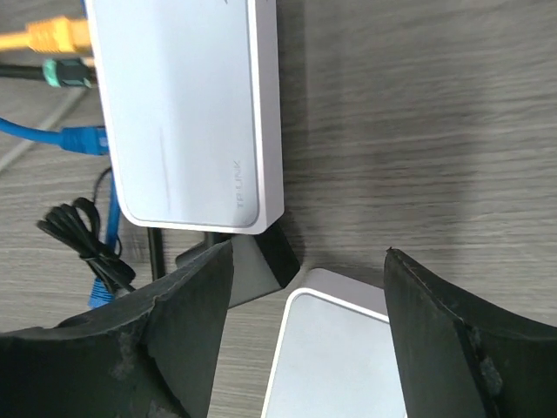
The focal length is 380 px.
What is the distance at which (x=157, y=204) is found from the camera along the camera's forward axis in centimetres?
16.8

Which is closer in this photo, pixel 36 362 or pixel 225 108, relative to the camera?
pixel 36 362

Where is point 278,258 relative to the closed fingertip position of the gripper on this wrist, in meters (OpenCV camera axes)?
(-0.010, 0.006, 0.028)

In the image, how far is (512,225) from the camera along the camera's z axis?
149 mm

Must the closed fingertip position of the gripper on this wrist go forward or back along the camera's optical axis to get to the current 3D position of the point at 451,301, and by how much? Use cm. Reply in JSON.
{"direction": "back", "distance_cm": 6.4}

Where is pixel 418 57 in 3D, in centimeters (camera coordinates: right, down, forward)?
(5.7, -6.1, 14.7)

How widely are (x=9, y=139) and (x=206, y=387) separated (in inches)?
8.71

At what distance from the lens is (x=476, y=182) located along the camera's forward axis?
15.1cm

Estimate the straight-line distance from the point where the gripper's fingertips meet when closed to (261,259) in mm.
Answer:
28

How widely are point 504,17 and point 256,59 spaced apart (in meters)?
0.094

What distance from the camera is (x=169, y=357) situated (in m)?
0.087

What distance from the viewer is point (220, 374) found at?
0.774ft

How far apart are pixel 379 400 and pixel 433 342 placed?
0.358ft

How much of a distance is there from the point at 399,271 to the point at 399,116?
0.073 m

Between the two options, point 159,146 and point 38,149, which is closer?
point 159,146

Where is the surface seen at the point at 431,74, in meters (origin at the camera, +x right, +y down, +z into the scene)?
(0.062, -0.054, 0.147)

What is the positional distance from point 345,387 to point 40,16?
0.828 ft

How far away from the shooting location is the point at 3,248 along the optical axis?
0.928 feet

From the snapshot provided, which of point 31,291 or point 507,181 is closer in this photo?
point 507,181

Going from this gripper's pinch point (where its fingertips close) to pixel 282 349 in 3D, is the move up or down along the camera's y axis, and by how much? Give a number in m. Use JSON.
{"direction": "down", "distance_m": 0.051}

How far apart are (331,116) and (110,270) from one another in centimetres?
14.2

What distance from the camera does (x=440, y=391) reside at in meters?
0.079

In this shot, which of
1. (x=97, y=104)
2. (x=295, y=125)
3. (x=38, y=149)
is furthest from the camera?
(x=38, y=149)

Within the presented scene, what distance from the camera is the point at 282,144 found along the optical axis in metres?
0.180

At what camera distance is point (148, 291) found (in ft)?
0.327

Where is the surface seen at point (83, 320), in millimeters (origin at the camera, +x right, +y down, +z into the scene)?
(-39, 22, 78)

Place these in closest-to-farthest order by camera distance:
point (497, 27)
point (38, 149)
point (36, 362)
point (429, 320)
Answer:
point (36, 362) → point (429, 320) → point (497, 27) → point (38, 149)
